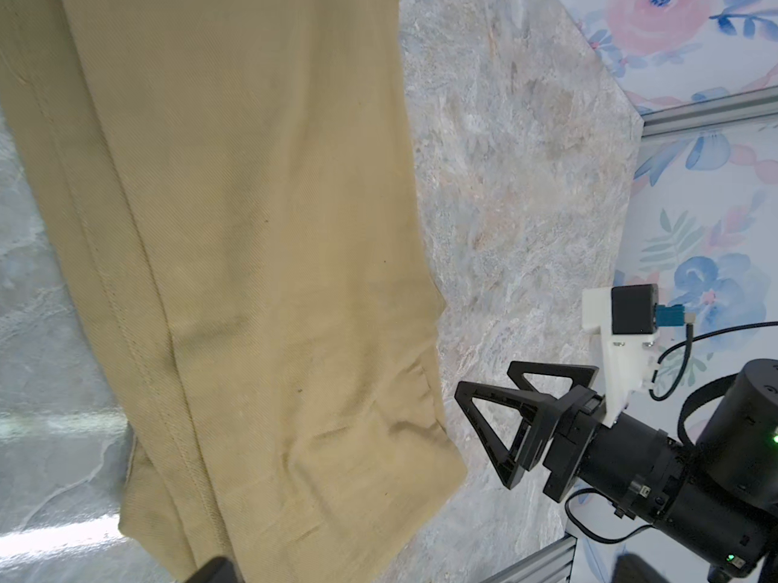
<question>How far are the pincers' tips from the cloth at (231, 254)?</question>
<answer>about 24.4 cm</answer>
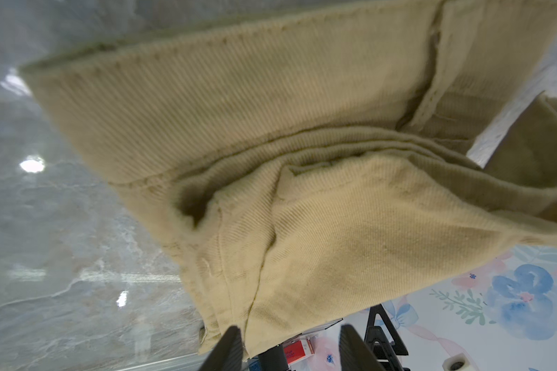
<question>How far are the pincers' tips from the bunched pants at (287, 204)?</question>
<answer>about 5.0 cm</answer>
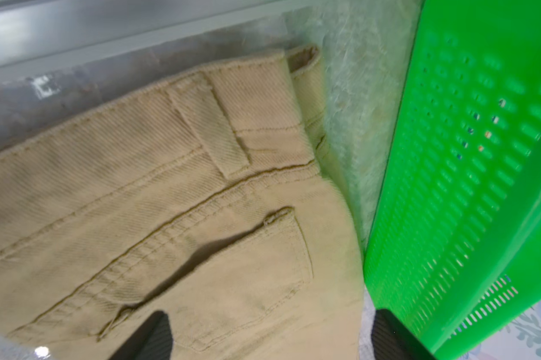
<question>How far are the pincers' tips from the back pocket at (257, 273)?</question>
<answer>about 12.5 cm</answer>
